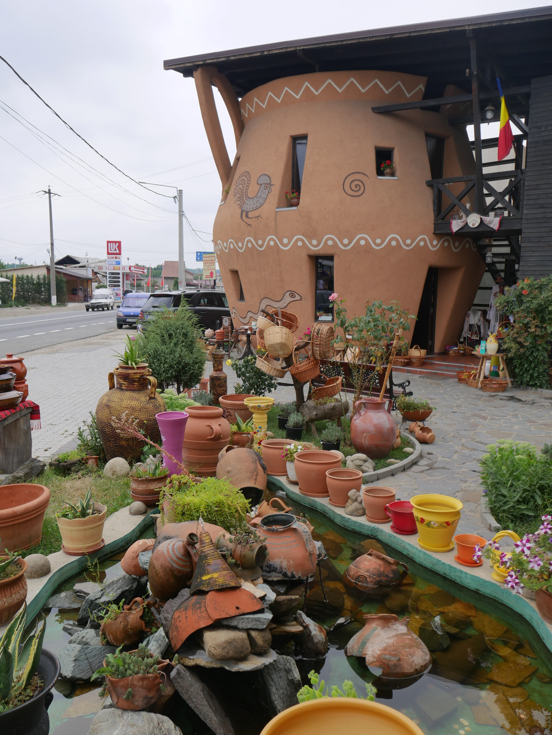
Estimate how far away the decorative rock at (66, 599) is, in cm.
326.8
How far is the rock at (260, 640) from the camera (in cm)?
272.0
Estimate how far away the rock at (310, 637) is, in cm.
290.3
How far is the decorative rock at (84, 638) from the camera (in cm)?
308.0
